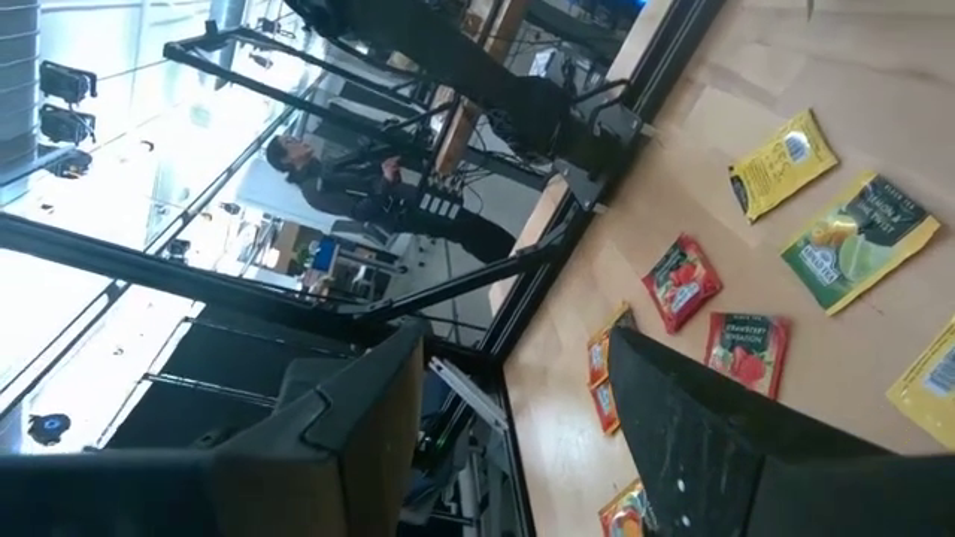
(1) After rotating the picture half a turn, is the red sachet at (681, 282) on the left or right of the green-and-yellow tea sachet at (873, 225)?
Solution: right
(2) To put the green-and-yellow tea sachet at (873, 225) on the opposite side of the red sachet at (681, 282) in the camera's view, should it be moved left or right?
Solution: left
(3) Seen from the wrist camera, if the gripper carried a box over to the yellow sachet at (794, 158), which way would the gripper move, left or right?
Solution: right
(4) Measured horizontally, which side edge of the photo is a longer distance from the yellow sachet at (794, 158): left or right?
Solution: left
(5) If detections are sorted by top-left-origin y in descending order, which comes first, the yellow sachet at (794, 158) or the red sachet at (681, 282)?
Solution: the red sachet
